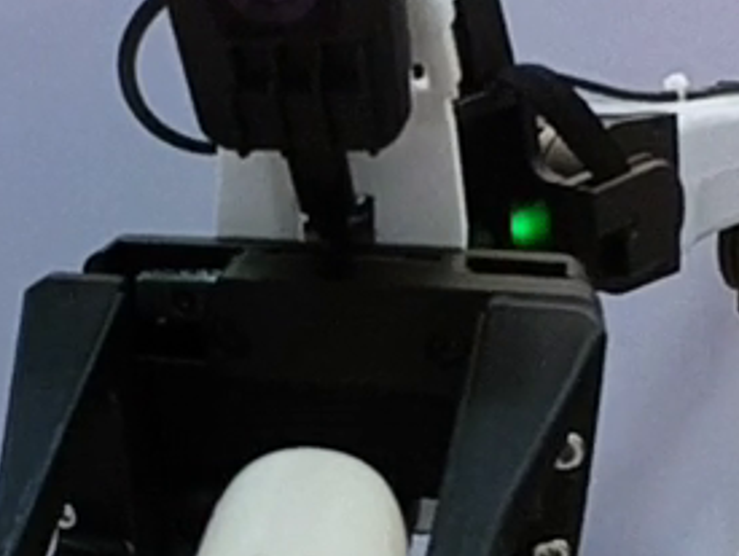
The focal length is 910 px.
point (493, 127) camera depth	0.26 metres.
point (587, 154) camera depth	0.27 metres.
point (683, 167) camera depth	0.32 metres.
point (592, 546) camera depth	0.82 metres.
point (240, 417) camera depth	0.17 metres.
